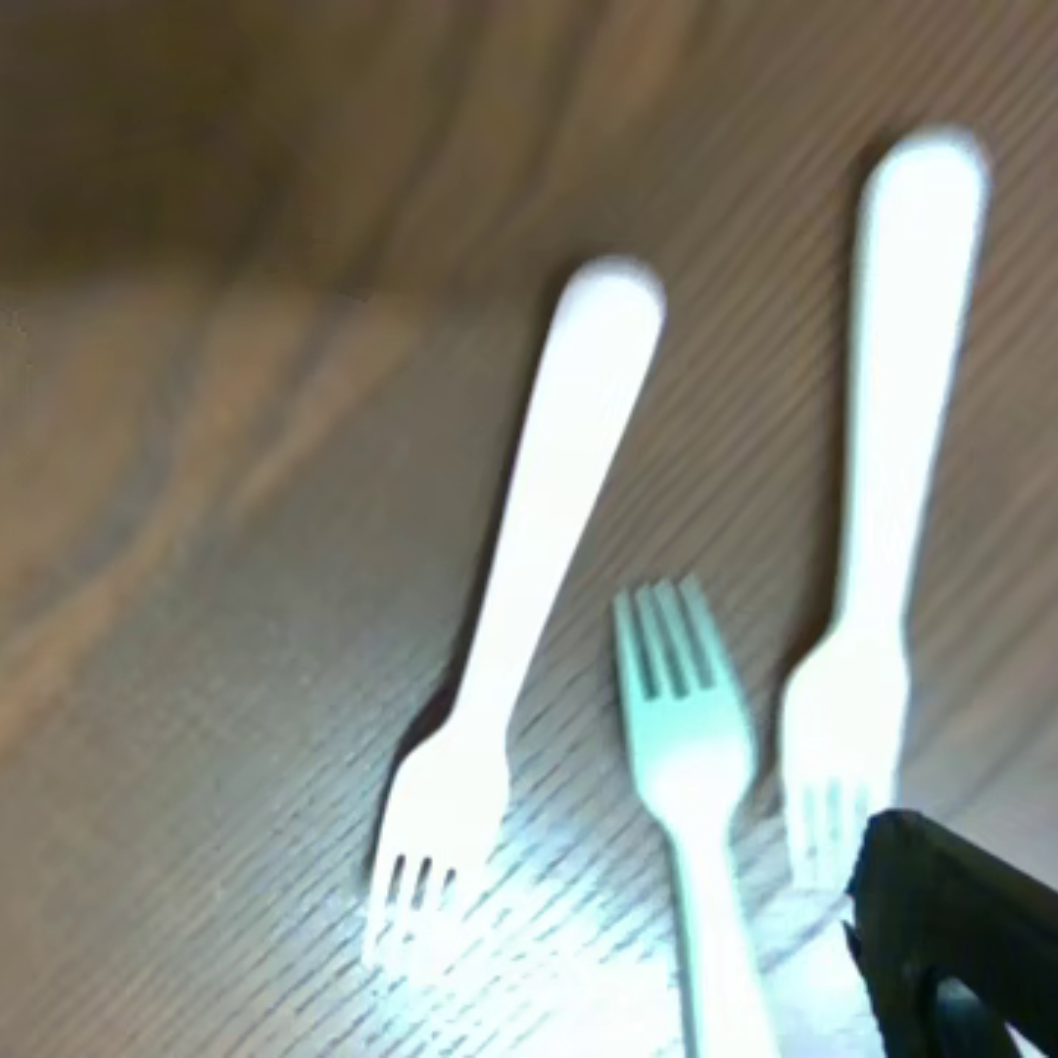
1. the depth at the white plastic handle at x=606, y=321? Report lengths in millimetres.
It's roughly 198 millimetres from the lens.
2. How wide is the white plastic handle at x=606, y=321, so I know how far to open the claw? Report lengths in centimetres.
It's about 1.8 centimetres across.
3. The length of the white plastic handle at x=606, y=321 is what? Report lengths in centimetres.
Probably 10.4 centimetres.
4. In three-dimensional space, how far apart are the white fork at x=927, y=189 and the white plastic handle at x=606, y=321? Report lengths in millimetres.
I get 75 millimetres.
